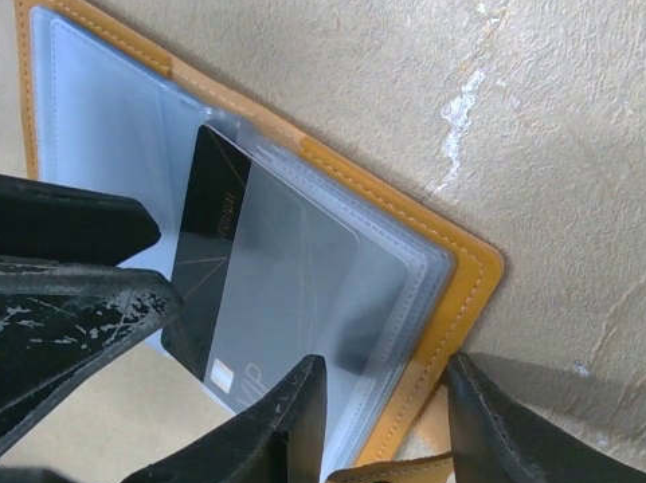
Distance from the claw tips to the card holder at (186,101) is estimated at 3.4 inches.
